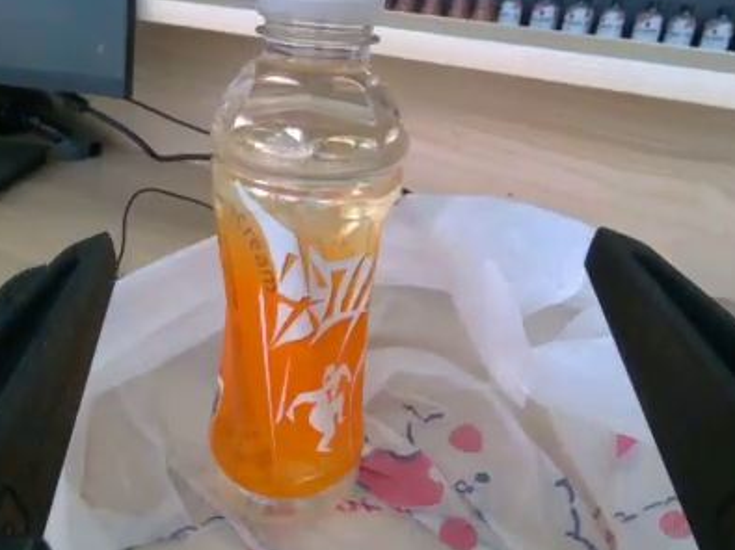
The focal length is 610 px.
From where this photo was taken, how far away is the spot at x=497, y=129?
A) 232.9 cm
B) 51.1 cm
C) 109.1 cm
B) 51.1 cm
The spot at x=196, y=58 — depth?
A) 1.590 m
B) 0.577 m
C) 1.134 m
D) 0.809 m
B) 0.577 m
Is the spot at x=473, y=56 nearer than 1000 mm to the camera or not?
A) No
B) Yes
B) Yes
